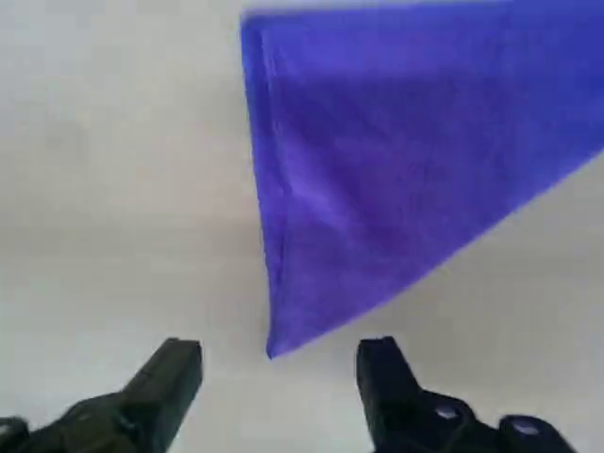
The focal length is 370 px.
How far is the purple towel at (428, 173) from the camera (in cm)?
23.6
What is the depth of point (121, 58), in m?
0.240
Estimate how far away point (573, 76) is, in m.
0.200
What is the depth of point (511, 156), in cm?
22.4
